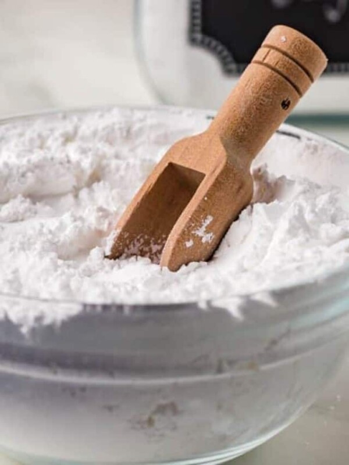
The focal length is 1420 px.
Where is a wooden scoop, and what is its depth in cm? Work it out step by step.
Location: (217, 160)
Endpoints: (144, 256), (308, 39)
Size in pixels = sqrt((308 - 144)^2 + (256 - 39)^2) = 272 px
Actual size: about 7.8 cm
Distance = focal length * actual size / size in pixels = 1420 * 7.8 / 272 = 40.7 cm
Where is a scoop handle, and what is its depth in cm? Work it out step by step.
Location: (268, 90)
Endpoints: (227, 152), (305, 36)
Size in pixels = sqrt((305 - 227)^2 + (152 - 36)^2) = 140 px
Actual size: about 4.0 cm
Distance = focal length * actual size / size in pixels = 1420 * 4.0 / 140 = 40.6 cm
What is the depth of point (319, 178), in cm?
43.9
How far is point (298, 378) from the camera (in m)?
0.365
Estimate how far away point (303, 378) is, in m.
0.367
